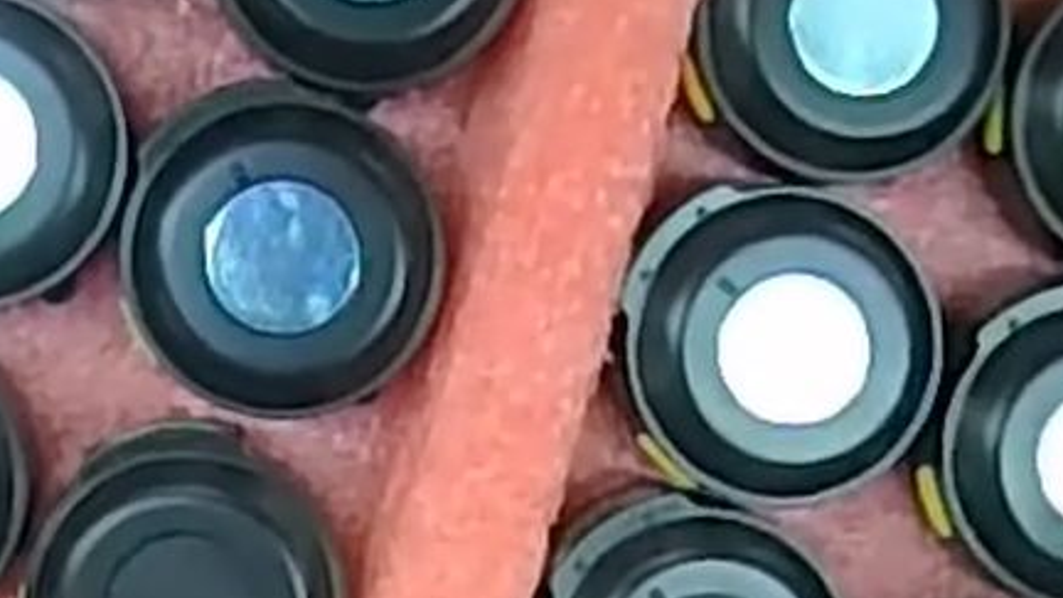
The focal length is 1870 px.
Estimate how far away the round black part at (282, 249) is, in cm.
17.6
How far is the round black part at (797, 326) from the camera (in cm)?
17.8
